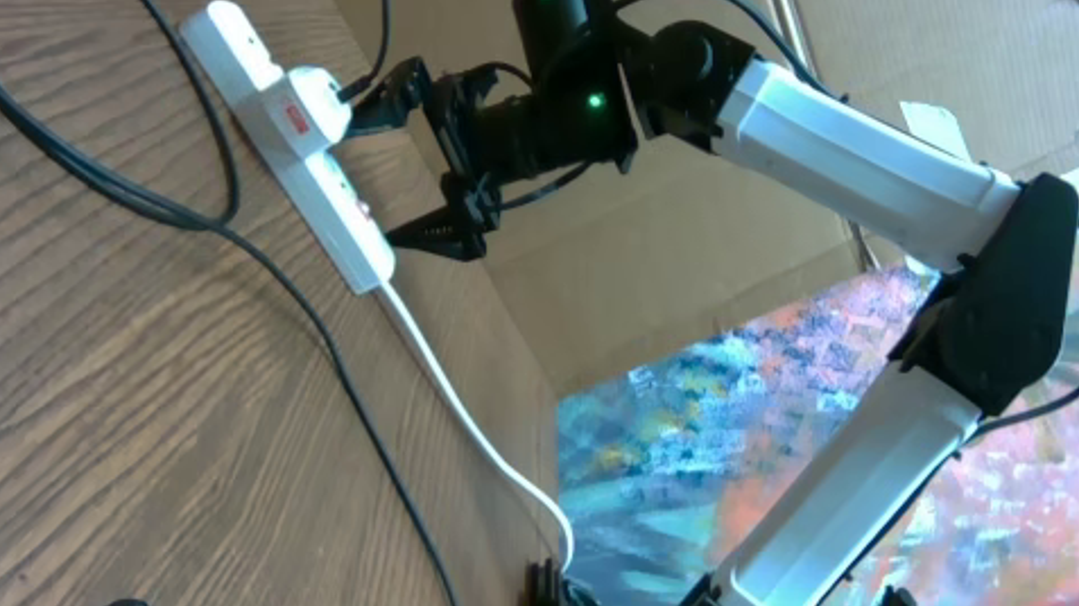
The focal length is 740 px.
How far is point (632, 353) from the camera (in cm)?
101.4
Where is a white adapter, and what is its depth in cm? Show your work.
Position in the image: (288, 109)
Edges: (267, 162), (348, 109)
Size in the image = √((348 - 267)² + (162 - 109)²) = 97 px
Real size ≈ 6.3 cm
Depth = focal length × real size / size in the image = 740 × 6.3 / 97 = 48.1 cm
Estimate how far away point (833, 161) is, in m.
0.454
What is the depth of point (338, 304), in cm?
49.7
